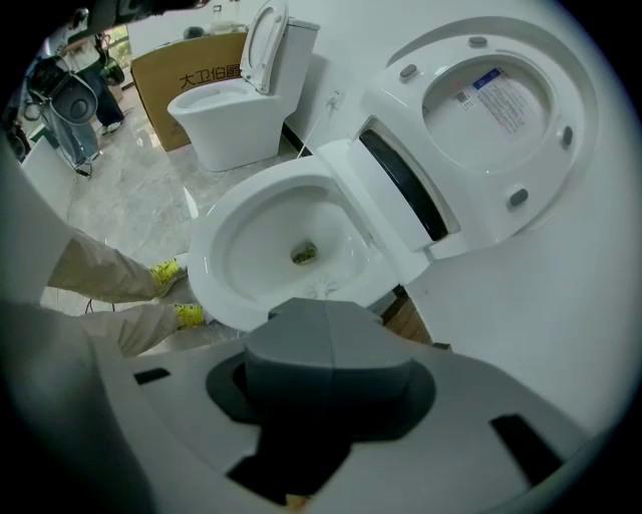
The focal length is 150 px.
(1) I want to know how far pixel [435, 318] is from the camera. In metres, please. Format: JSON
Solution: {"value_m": 0.623}
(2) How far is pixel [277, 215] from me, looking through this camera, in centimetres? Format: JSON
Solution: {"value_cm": 41.8}
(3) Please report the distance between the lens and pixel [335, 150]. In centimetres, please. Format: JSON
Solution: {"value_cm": 35.0}
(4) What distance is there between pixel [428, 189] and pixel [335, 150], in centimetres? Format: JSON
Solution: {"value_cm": 24.7}
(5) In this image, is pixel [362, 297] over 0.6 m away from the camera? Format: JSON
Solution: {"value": false}
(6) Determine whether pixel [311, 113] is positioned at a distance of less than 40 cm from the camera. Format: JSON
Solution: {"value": false}
